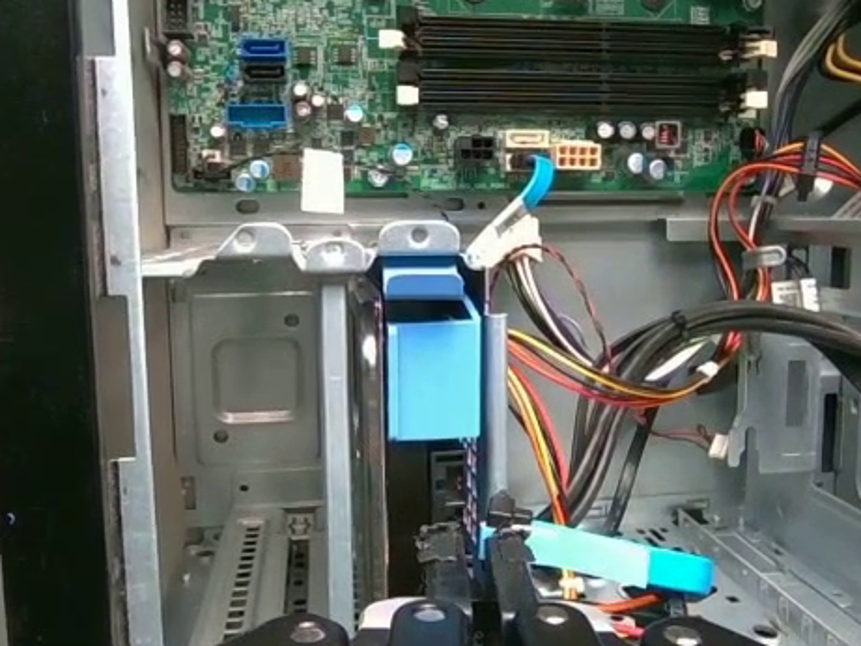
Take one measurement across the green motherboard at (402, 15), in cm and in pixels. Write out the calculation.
True span ≈ 25.1 cm
Edge pixels: (161, 15), (761, 15)
Apparent span = 761 - 161 = 600 px
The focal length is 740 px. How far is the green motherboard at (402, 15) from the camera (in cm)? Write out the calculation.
Depth = focal length * true span / apparent span = 740 * 25.1 / 600 = 31.0 cm
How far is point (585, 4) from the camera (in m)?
0.308
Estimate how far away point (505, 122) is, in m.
0.306
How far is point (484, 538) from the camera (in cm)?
16.8
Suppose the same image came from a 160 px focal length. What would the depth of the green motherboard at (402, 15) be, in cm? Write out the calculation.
Depth = focal length * true span / apparent span = 160 * 25.1 / 600 = 6.7 cm
